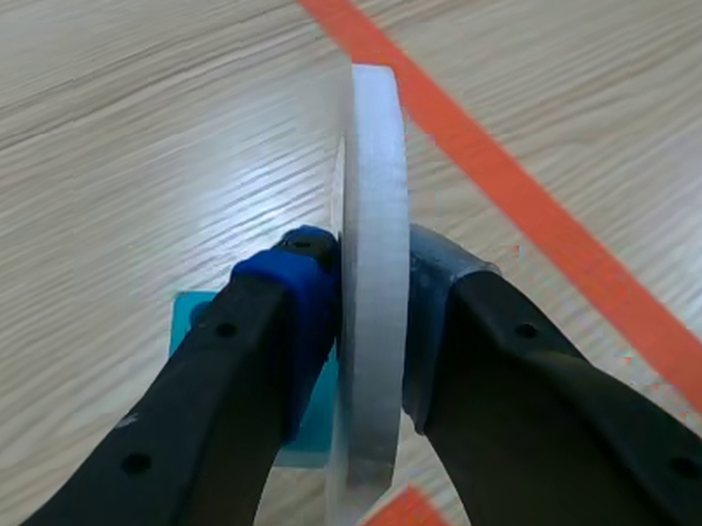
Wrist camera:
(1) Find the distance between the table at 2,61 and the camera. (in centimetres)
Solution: 24.5
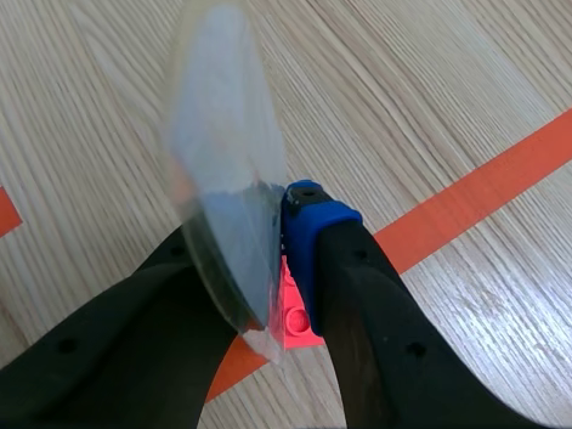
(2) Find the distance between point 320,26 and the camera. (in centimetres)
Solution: 23.3
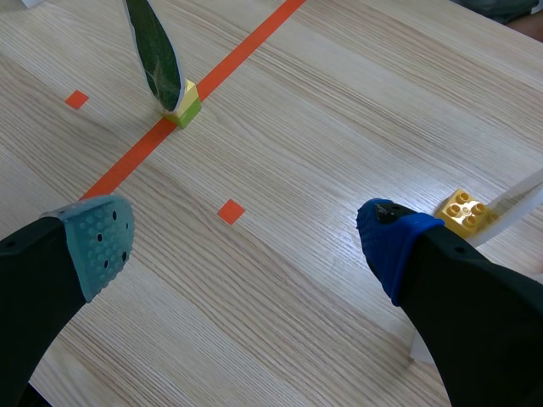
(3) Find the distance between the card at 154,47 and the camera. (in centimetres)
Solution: 26.6
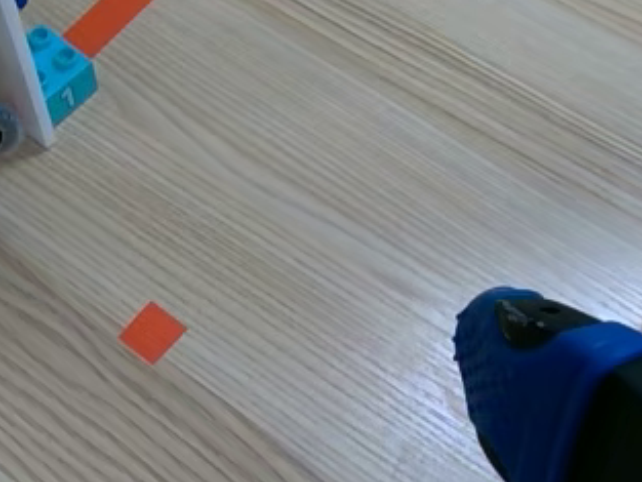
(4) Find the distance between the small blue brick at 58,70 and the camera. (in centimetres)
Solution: 34.2
